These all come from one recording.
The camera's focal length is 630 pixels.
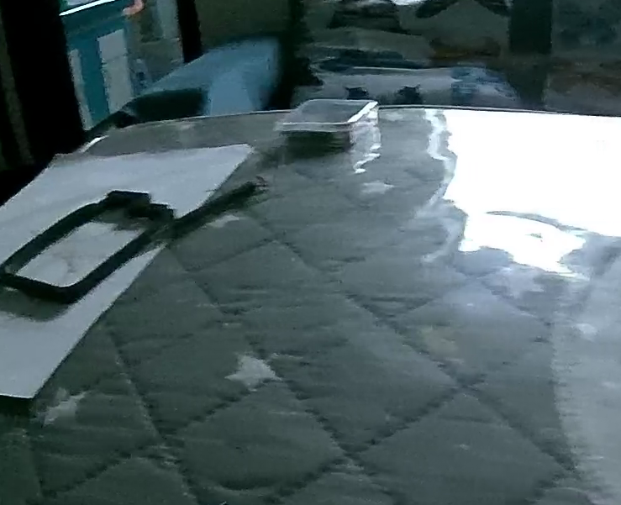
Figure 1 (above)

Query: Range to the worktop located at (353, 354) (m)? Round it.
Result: Around 0.26 m.
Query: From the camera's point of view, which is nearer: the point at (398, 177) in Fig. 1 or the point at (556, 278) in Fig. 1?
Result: The point at (556, 278) in Fig. 1, I think.
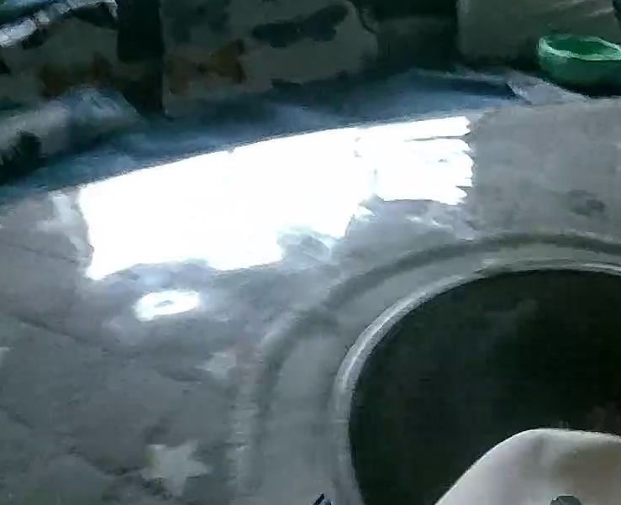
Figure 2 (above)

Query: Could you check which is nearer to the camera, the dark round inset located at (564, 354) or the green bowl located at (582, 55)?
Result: Closer: the dark round inset
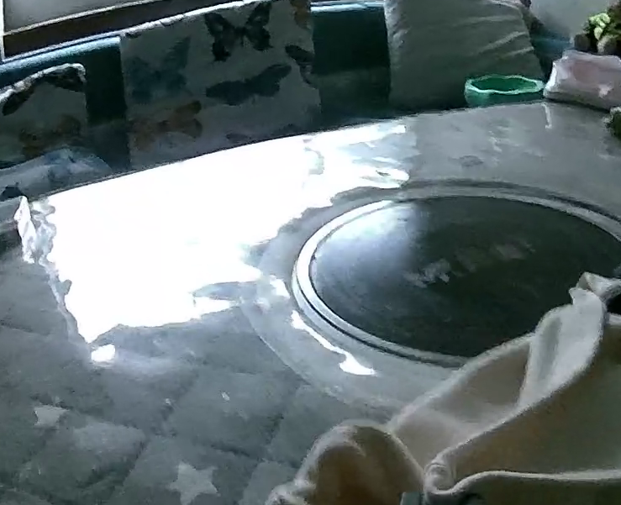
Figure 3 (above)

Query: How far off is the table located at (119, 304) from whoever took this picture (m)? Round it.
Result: Maybe 0.39 m.
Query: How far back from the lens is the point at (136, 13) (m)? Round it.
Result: Estimated at 2.19 m.
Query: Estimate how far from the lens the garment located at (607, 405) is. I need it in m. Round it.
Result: Looks like 0.22 m.
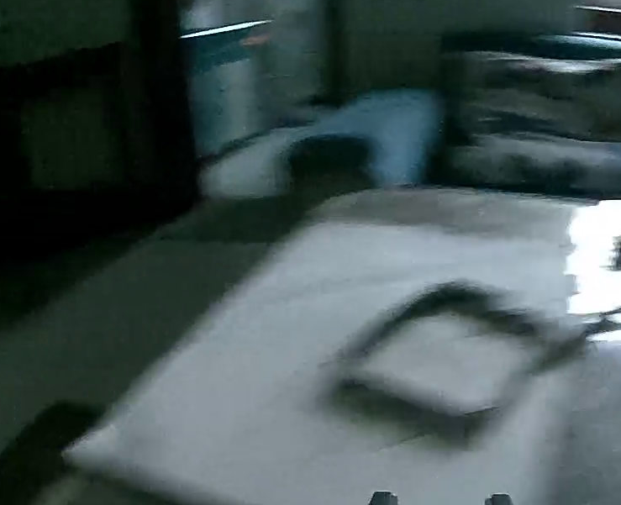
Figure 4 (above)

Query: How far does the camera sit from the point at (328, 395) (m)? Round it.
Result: Somewhere near 0.31 m.
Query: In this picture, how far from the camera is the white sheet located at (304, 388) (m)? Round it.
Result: It's roughly 0.32 m from the lens.
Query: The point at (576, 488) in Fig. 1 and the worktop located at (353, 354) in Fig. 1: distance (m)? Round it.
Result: My estimate is 0.11 m.
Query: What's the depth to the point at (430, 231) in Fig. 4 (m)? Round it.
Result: Somewhere near 0.49 m.
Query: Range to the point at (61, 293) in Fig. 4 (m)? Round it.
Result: It's 2.25 m away.
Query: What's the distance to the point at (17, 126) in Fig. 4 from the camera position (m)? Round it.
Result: Looks like 2.65 m.
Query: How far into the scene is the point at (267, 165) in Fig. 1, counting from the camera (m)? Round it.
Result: That's 0.47 m.
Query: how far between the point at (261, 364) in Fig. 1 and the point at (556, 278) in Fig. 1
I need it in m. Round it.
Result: Somewhere around 0.15 m.
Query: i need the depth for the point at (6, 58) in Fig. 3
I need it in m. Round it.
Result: 1.97 m from the camera.
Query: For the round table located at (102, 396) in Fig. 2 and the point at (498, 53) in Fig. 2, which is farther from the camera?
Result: The point at (498, 53) in Fig. 2, it's more distant.
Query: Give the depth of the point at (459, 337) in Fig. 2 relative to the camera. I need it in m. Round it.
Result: I'd estimate 0.29 m.
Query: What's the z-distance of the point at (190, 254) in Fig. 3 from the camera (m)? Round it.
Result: I'd estimate 0.45 m.
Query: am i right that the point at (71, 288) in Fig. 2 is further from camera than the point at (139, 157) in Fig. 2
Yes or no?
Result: no
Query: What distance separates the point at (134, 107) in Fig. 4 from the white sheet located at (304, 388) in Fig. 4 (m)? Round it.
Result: They're about 2.38 m apart.
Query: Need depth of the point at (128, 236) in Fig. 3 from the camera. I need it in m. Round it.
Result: Roughly 0.49 m from the viewpoint.
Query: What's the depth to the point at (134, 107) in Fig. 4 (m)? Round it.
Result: 2.48 m from the camera.
